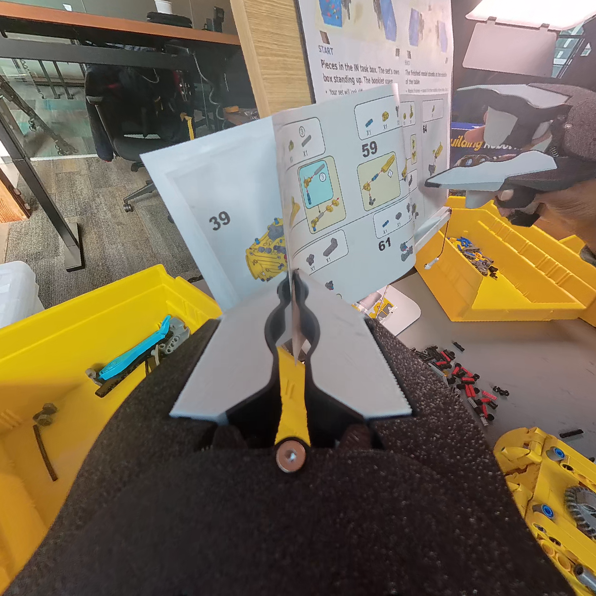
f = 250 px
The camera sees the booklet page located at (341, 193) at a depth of 0.16 meters.
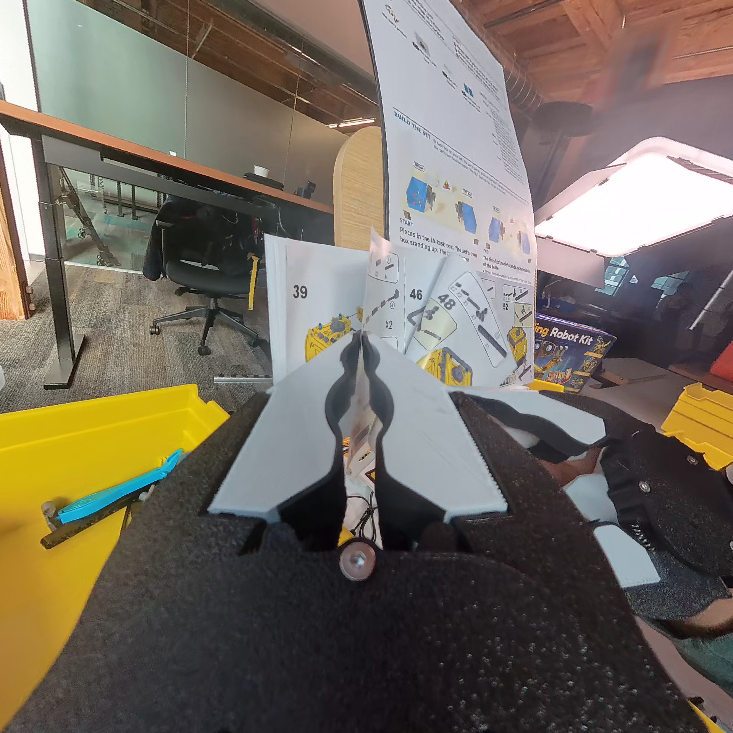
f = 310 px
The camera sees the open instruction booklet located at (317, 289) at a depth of 0.19 meters.
